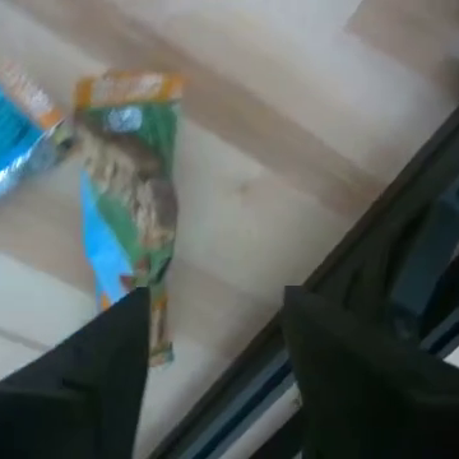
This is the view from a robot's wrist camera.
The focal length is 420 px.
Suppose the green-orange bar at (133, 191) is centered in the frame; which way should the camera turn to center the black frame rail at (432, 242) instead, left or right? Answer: right
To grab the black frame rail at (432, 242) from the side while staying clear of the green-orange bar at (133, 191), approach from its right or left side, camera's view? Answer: right
